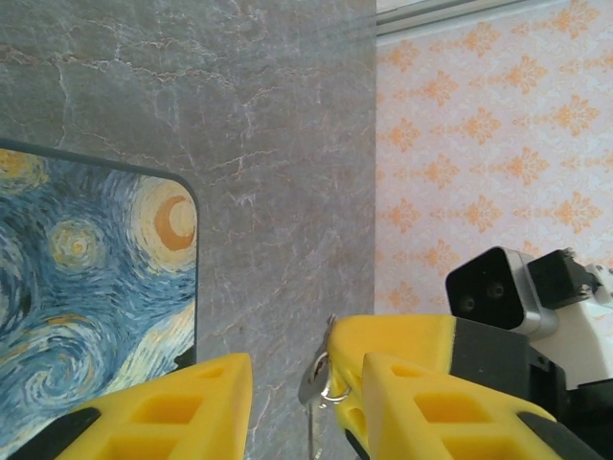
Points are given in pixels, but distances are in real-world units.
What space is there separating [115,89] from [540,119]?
593mm

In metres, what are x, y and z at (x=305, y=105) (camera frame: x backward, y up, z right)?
(-0.391, 0.130, 0.003)

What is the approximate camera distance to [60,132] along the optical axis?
0.173 meters

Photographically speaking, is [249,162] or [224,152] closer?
[224,152]

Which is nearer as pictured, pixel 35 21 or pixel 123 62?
pixel 35 21

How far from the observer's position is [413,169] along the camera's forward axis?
0.645 meters

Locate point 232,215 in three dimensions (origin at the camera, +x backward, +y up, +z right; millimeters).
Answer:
(-286, 12, -53)

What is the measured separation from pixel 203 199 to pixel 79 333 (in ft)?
0.530

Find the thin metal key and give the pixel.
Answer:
[314, 384]

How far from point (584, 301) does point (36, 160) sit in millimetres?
210

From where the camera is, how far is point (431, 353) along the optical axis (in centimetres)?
11.3

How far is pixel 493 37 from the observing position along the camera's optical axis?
596 mm

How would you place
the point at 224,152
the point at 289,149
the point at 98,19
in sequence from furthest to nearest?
the point at 289,149
the point at 224,152
the point at 98,19

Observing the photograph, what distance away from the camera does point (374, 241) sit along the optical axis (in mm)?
615

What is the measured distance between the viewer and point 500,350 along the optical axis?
0.402 feet

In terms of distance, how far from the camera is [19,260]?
9.1 cm

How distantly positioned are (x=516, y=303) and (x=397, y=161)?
51.7 cm

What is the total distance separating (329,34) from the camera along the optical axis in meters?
0.450
